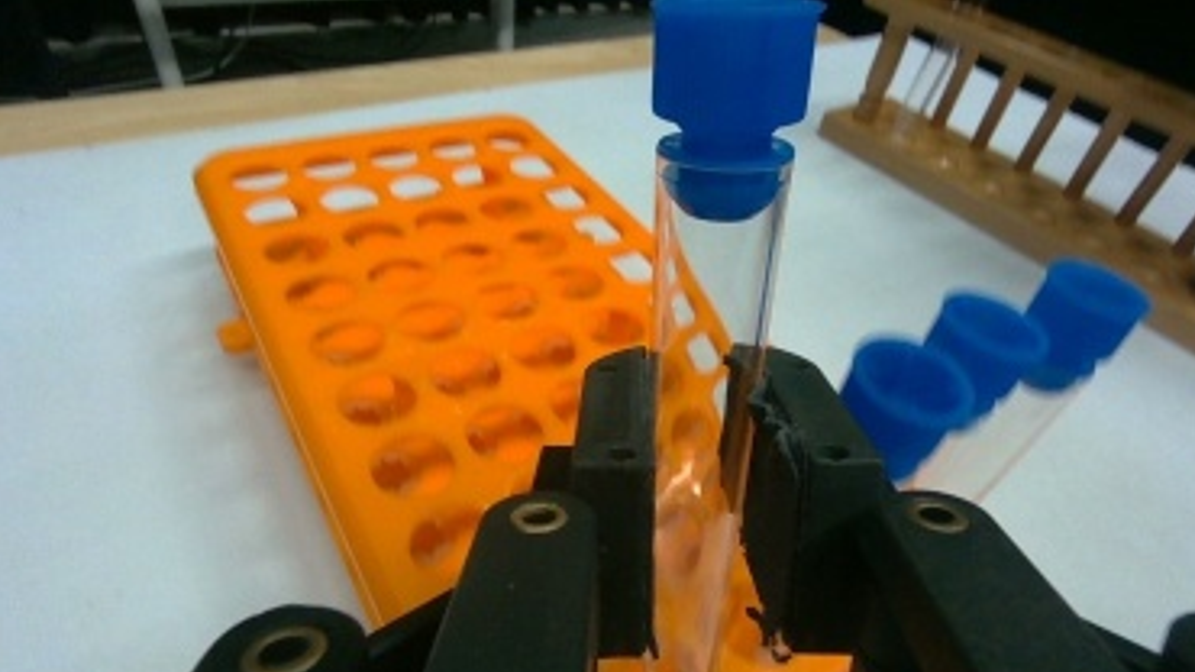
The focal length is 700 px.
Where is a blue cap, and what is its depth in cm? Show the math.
Pixel: (909, 389)
Edges: (875, 340), (935, 440)
Size in the image = √((935 - 875)² + (440 - 340)²) = 117 px
Physical size ≈ 1.4 cm
Distance = focal length × physical size / size in the image = 700 × 1.4 / 117 = 8.4 cm
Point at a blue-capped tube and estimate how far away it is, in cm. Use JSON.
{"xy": [731, 43], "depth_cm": 5.6}
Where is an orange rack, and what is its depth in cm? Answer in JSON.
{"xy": [437, 263], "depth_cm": 20.9}
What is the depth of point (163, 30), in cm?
135.3
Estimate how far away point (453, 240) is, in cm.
21.9
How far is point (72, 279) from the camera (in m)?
0.251
